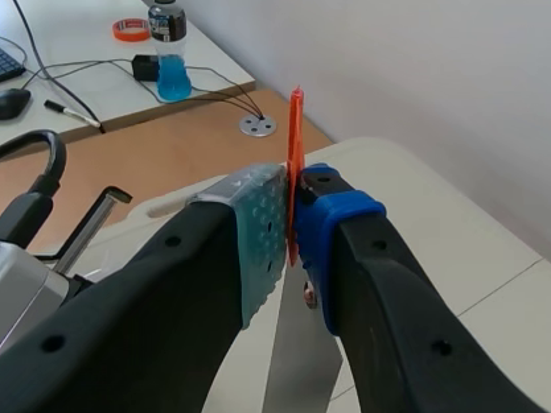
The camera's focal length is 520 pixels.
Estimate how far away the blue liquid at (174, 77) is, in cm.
108.7
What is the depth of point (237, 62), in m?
1.254
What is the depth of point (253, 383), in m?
0.409
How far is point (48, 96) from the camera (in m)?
1.031
